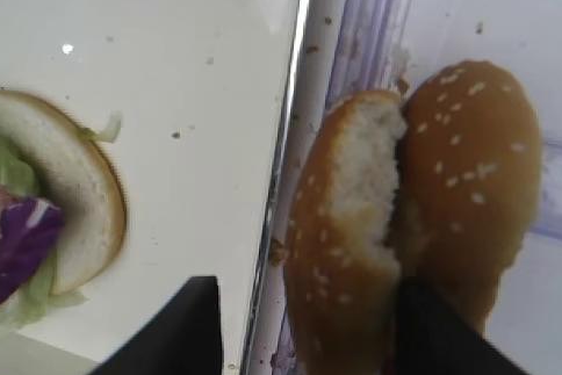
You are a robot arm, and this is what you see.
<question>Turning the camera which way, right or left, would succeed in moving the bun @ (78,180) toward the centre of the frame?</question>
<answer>left</answer>
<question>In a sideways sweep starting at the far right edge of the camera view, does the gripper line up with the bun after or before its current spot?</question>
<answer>after</answer>
